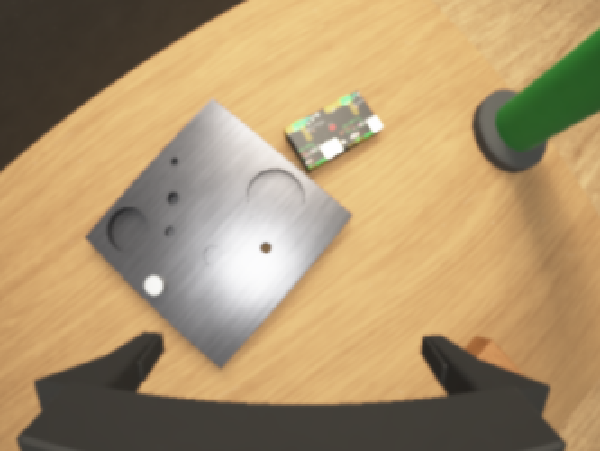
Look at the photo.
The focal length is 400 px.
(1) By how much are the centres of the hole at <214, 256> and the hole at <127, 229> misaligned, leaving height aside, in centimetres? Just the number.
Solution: 8.2
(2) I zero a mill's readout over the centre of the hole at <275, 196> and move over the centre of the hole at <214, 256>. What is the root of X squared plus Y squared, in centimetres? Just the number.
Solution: 7.3
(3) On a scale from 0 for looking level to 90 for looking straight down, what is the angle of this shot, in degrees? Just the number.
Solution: 81
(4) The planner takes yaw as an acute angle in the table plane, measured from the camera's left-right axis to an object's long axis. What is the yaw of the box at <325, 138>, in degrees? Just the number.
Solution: 31
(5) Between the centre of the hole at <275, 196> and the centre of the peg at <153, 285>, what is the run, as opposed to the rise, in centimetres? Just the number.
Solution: 12.6
